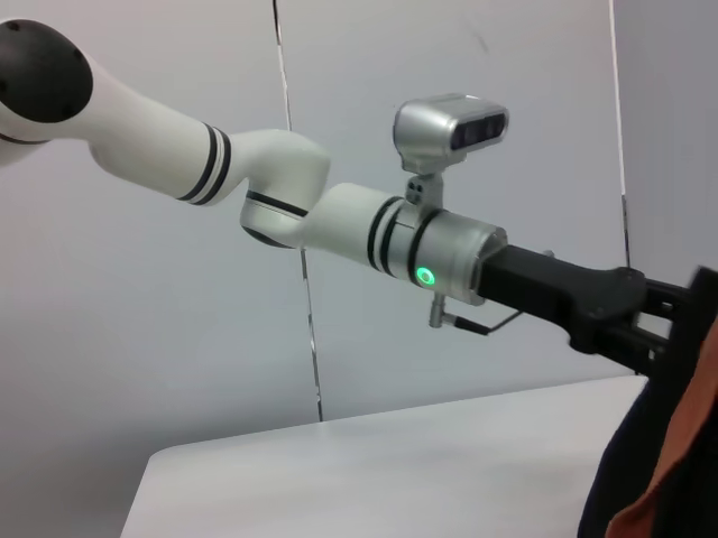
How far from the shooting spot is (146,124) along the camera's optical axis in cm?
44.2

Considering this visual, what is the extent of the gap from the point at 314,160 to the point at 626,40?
489 millimetres

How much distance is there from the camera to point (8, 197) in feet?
2.40

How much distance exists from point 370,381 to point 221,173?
40.6cm

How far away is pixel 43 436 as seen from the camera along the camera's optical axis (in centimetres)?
76.0

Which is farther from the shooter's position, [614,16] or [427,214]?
[614,16]

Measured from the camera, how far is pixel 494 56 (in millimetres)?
810

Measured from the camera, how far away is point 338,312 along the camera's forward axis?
0.81 meters

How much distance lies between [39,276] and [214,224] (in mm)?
194

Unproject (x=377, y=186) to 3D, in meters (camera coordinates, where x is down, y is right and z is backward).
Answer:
(-0.100, 0.013, -0.802)

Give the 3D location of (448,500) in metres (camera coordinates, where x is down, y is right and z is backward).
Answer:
(0.189, 0.067, -0.562)

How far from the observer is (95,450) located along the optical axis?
0.77m

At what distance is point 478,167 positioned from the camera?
32.35 inches

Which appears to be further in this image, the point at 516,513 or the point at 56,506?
the point at 56,506

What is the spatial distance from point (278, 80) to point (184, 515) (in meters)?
0.47

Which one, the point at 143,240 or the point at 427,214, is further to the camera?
the point at 143,240

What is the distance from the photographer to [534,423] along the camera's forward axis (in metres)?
0.72

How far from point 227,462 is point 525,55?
57.4 cm

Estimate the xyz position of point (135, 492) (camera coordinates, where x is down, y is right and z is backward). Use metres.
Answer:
(0.253, -0.263, -0.778)

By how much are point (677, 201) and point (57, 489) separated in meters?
0.76

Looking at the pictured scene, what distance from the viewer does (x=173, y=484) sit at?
0.65m
